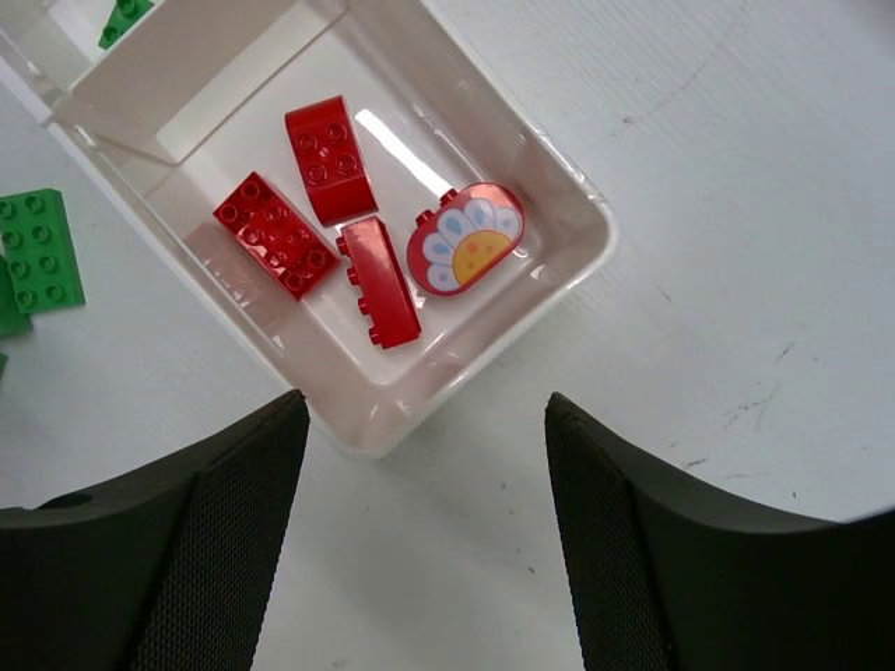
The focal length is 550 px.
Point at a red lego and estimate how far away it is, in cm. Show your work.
Position in the image: (322, 136)
Endpoints: (301, 171), (360, 153)
Size in pixels = √((360 − 301)² + (171 − 153)²) = 62 px
Actual size ≈ 3.1 cm
Depth = focal length × actual size / size in pixels = 550 × 3.1 / 62 = 27.5 cm
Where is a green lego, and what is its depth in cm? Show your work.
Position in the image: (35, 231)
Endpoints: (26, 193), (52, 309)
Size in pixels = √((52 − 26)² + (309 − 193)²) = 119 px
Actual size ≈ 6.3 cm
Depth = focal length × actual size / size in pixels = 550 × 6.3 / 119 = 29.1 cm
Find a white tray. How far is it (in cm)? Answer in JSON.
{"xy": [169, 115], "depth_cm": 29.0}
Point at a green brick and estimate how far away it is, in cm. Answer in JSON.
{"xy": [14, 322], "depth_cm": 29.4}
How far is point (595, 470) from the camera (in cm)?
9.9
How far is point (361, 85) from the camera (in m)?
0.292
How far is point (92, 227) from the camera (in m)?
0.301
